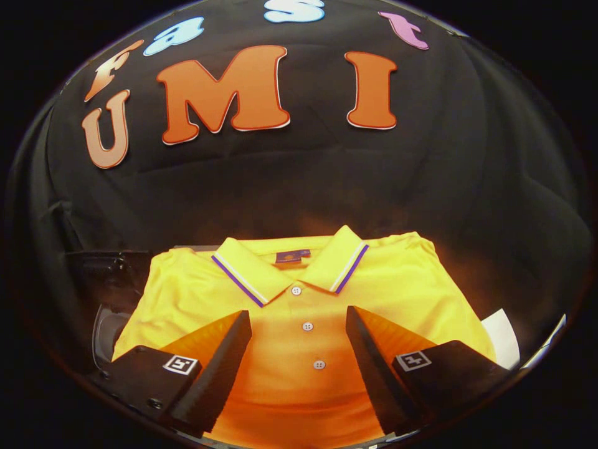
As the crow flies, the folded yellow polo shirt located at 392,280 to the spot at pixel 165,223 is 772 millimeters.
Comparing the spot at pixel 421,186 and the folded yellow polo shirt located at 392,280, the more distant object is the spot at pixel 421,186.
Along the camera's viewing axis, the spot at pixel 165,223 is 648 millimeters out.
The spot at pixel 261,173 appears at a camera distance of 566 millimeters.
